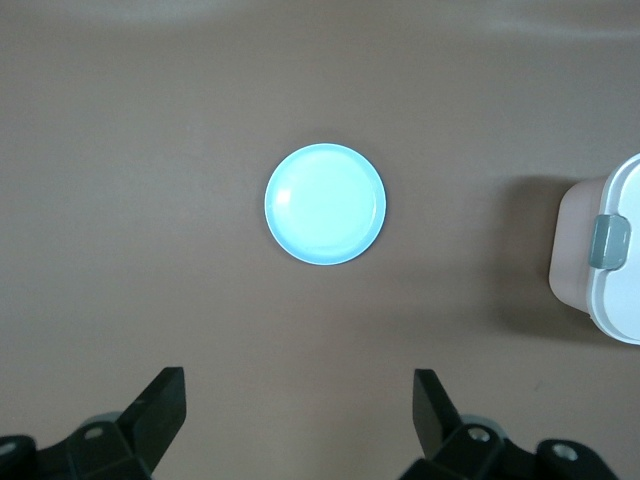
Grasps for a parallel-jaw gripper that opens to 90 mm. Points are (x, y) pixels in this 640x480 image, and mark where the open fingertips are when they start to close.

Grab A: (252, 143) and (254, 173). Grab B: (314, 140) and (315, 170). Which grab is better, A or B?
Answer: B

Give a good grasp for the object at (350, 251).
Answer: [[260, 195], [290, 199]]

